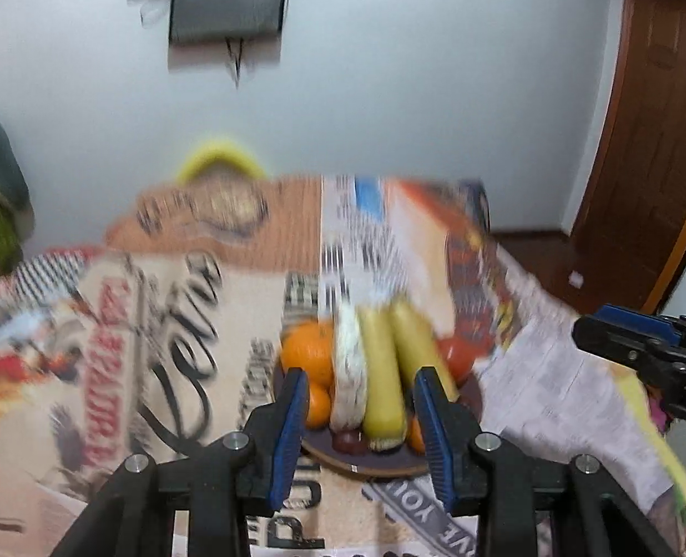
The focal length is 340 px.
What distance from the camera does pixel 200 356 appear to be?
0.318 m

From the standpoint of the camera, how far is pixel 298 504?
0.685 feet

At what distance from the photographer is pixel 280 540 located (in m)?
0.183

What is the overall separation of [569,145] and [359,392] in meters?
2.122

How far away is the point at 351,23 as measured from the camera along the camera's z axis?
3.345 feet

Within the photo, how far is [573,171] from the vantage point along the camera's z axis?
5.725ft

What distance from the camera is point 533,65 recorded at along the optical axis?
1266 mm

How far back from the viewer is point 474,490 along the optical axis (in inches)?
2.43

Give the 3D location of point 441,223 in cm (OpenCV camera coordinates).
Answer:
(16.4, -9.2, 55.0)

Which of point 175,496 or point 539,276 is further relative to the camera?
point 539,276

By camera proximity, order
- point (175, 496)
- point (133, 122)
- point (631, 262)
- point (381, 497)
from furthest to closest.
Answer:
1. point (631, 262)
2. point (133, 122)
3. point (381, 497)
4. point (175, 496)

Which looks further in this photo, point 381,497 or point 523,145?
point 523,145

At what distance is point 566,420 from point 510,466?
30.0cm

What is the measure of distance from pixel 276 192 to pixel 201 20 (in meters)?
0.812

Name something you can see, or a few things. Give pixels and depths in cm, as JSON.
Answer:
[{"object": "bananas", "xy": [383, 376], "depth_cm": 25.0}]

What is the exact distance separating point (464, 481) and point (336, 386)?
176 mm

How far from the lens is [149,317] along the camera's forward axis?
34.4 centimetres

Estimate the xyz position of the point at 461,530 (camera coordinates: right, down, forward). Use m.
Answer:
(0.085, 0.186, 0.190)
